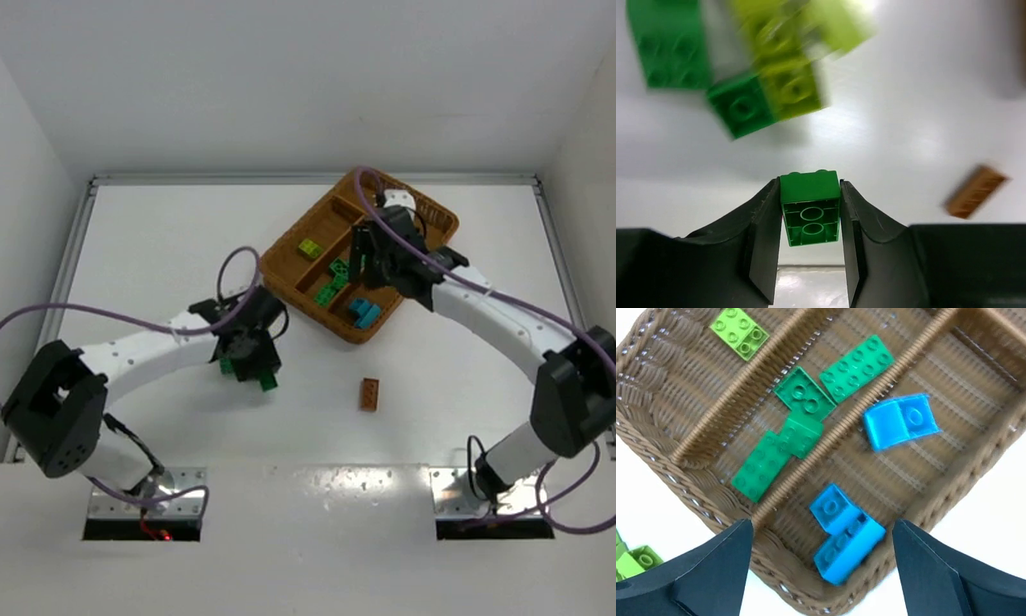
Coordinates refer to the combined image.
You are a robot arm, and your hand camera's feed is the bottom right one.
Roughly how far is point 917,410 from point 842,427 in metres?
0.062

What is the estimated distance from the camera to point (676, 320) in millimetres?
287

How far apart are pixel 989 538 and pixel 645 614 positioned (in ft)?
0.967

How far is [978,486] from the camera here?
0.286 meters

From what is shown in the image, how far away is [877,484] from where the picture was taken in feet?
0.959

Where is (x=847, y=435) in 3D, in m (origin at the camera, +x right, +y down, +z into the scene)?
(0.024, -0.024, 0.284)

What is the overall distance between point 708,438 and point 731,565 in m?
0.190

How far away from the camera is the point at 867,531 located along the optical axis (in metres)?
0.258

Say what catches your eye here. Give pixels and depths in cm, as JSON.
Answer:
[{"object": "cyan-blue bricks", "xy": [841, 527], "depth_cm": 26.7}, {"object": "brown woven wicker tray", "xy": [645, 444], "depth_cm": 27.0}]

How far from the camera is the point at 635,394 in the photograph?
30.4 centimetres

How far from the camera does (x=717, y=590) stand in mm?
99

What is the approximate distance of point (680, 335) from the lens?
11.93 inches

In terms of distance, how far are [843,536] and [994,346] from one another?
201 millimetres

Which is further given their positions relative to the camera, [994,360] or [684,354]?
[684,354]

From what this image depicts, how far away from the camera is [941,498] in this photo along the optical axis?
234 mm

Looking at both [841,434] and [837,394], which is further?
[837,394]

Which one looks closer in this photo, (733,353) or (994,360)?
(994,360)

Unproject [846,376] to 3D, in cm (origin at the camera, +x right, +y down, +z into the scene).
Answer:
(2.3, -7.6, 29.0)
